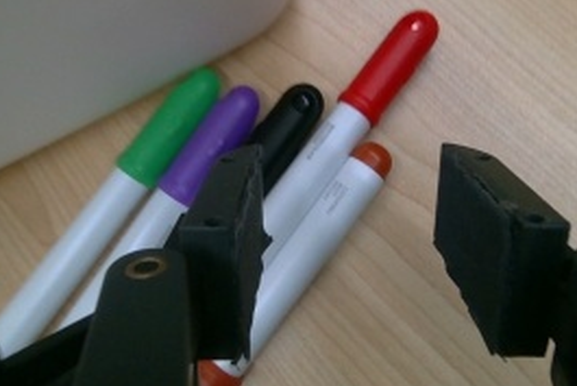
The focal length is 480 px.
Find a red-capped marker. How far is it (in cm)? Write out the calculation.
Pixel: (393, 64)
Edges: (325, 122), (354, 145)
Size in pixels = √((354 − 325)² + (145 − 122)²) = 37 px
Physical size ≈ 1.3 cm
Depth = focal length × physical size ÷ size in pixels = 480 × 1.3 ÷ 37 = 16.9 cm
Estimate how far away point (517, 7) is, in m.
0.184
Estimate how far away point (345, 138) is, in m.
0.162
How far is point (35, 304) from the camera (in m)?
0.157
